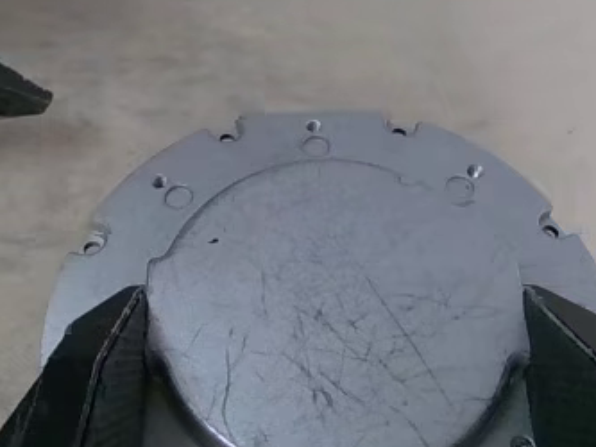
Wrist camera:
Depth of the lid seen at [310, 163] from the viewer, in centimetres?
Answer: It's 11.5 cm away.
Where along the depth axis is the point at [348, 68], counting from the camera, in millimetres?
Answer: Its depth is about 189 mm.
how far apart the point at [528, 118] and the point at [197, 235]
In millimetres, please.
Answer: 105 mm
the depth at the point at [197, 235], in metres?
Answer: I'd estimate 0.108 m.
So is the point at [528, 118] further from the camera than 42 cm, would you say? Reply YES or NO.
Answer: NO
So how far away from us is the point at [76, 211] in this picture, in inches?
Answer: Approximately 6.1 in.
